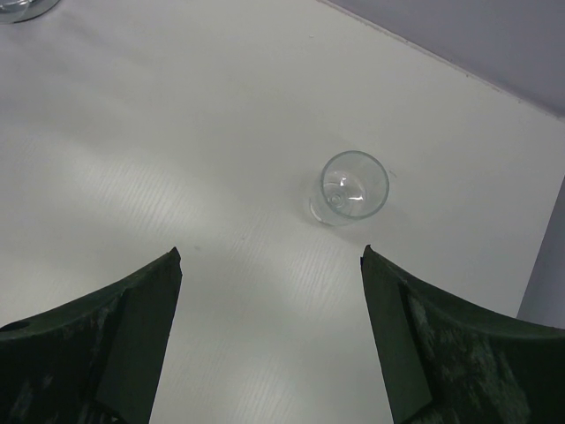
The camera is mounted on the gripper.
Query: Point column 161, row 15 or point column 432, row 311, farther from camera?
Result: Point column 161, row 15
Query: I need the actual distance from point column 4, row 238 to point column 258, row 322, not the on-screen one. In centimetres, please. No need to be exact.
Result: 32cm
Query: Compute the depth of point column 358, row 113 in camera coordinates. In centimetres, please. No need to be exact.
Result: 46cm
